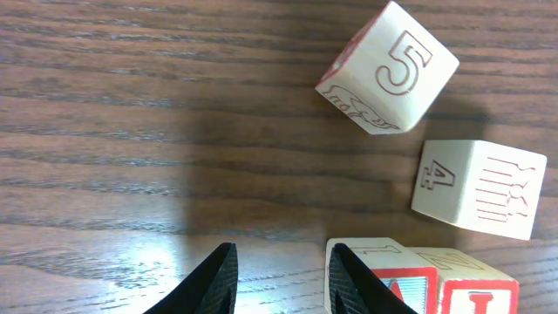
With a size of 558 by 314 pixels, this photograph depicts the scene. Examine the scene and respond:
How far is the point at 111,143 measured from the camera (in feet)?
0.342

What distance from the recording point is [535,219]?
0.437 feet

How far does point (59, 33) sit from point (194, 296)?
103 mm

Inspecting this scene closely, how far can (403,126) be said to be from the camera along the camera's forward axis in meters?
0.090

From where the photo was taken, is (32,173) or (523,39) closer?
(32,173)

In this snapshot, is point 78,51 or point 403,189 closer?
point 78,51

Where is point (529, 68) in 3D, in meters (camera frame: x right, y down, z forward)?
(0.114, -0.041, 0.128)

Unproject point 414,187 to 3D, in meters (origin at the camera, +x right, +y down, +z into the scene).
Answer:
(0.058, 0.013, 0.123)

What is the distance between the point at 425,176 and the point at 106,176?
0.408 feet

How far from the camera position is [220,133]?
11.0 centimetres

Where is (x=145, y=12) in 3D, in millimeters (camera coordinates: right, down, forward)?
(-50, -53, 104)

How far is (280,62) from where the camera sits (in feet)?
0.366

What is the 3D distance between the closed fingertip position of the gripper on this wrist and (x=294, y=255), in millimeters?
23

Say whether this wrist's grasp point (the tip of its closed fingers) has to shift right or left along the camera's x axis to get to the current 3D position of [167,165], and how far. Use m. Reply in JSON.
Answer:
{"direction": "left", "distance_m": 0.042}

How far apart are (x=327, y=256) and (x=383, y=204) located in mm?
33

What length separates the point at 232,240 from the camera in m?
0.112

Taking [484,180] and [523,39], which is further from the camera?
[523,39]

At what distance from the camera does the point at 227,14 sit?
4.25 inches

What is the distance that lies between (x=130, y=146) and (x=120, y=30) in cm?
4.2

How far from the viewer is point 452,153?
0.337 feet

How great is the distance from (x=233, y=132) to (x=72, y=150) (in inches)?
2.30

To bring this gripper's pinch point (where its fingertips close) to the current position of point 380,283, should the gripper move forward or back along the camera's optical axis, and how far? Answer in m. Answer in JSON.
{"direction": "back", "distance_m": 0.029}

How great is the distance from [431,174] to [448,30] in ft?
0.210

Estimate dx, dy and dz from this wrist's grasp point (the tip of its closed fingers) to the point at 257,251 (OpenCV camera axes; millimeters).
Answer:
(-9, 4, 19)

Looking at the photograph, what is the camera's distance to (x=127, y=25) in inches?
4.05
